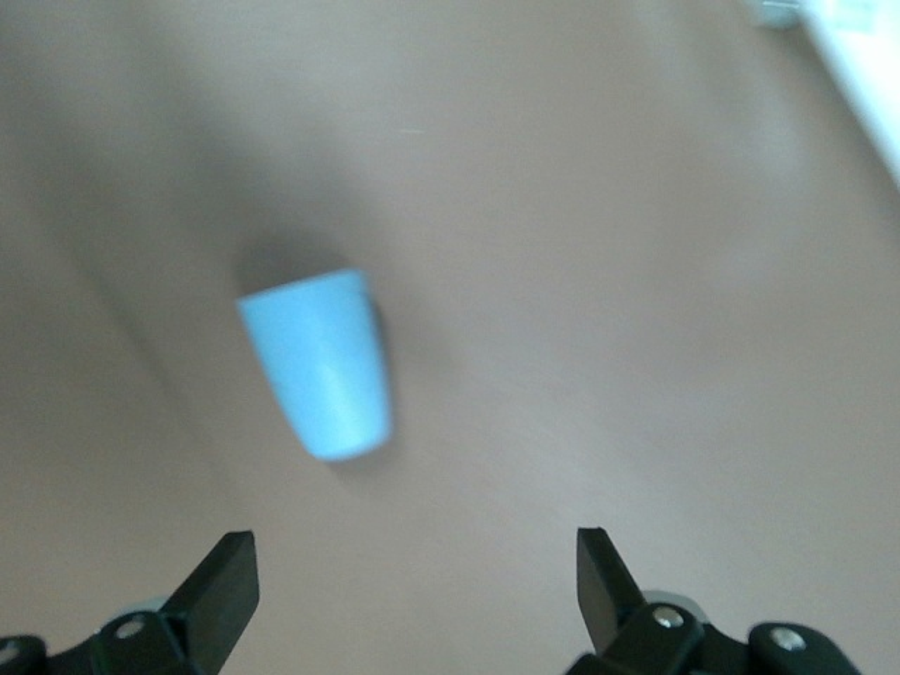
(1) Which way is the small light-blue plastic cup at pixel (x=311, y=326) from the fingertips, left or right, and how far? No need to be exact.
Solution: Left: 7 centimetres
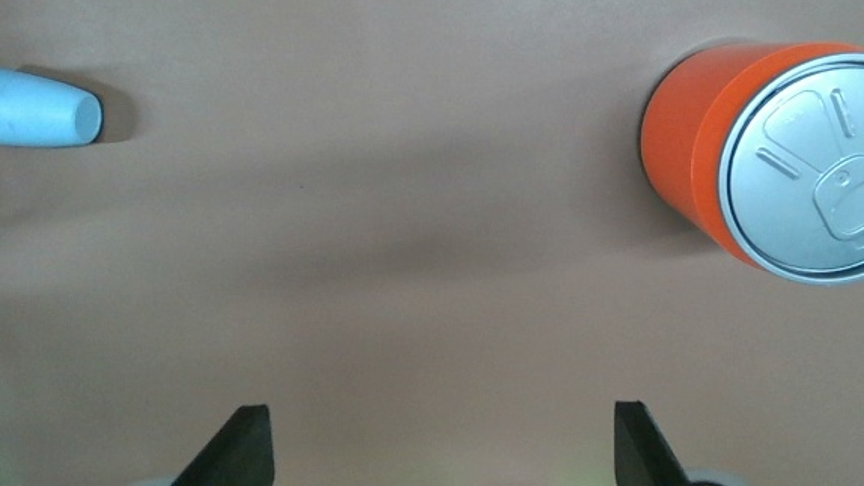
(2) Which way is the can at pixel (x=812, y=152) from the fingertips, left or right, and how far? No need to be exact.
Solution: Right: 24 centimetres
